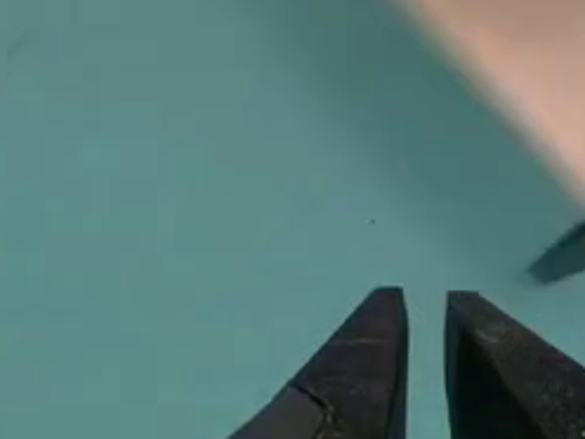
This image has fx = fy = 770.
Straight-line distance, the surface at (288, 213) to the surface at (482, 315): 11.5 inches.
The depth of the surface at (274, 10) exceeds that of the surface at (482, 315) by 12.2 inches.
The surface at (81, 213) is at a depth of 15.6 inches.
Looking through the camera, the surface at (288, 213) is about 15.1 inches away.
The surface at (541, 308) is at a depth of 14.2 inches.
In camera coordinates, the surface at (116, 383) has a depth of 15.0 inches.
